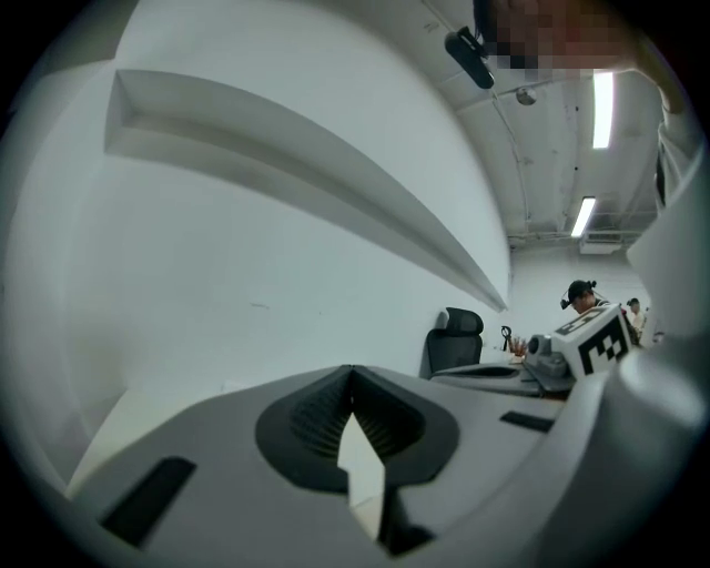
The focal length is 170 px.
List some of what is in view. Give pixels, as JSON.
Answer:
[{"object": "person", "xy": [584, 295]}]

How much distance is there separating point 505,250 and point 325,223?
9.074 ft

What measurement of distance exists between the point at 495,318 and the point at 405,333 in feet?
8.738

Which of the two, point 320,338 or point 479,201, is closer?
point 320,338

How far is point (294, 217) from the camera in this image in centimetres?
44.3

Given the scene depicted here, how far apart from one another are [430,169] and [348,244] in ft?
1.670

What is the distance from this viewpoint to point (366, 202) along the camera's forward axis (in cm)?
60.3

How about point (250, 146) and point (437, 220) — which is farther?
point (437, 220)

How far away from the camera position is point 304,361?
46.6 cm

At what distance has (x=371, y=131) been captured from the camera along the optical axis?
1.303ft

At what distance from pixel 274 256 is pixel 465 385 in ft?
1.503

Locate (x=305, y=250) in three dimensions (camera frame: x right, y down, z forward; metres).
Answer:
(-0.141, -0.097, 0.467)

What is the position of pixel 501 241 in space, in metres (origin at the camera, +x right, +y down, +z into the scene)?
(2.016, -0.582, 1.821)

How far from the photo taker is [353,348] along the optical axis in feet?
1.895

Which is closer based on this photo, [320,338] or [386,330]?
[320,338]

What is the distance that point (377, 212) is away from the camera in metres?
0.641

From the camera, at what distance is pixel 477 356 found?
982 mm

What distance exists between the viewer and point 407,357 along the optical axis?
79.1 centimetres
